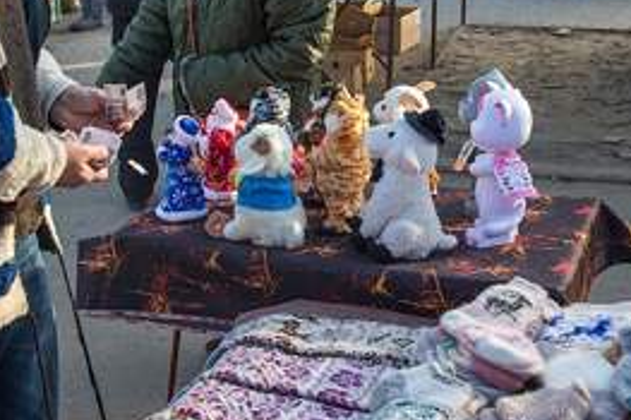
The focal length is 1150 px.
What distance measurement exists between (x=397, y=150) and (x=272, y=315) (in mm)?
512

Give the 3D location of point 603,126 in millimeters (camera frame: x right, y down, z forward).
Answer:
(1673, -495, 6849)

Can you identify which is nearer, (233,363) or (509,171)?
(233,363)

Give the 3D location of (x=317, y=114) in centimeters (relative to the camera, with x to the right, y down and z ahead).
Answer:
(1, -27, 318)

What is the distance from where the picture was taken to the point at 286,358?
2.42 meters

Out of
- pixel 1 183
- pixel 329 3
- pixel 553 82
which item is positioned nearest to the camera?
pixel 1 183

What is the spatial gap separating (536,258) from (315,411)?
842 millimetres

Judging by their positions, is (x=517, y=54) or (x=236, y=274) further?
(x=517, y=54)

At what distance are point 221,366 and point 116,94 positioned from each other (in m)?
0.60

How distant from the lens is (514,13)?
35.6 ft

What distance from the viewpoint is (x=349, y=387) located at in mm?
2310

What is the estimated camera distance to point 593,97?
7557 millimetres

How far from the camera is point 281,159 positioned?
2865 millimetres

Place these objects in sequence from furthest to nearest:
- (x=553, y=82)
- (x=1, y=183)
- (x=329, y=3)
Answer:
(x=553, y=82) → (x=329, y=3) → (x=1, y=183)

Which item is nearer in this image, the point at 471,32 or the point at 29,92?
the point at 29,92

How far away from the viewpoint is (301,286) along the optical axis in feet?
9.18

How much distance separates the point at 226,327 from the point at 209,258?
0.59 feet

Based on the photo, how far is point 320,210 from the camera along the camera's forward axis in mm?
3160

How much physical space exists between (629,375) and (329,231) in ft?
3.58

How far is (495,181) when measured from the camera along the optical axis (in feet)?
9.42

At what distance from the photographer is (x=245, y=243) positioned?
2891 mm

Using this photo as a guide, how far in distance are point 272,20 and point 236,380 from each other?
5.23 ft

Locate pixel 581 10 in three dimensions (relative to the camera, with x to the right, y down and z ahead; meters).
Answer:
(2.47, -1.86, 10.85)
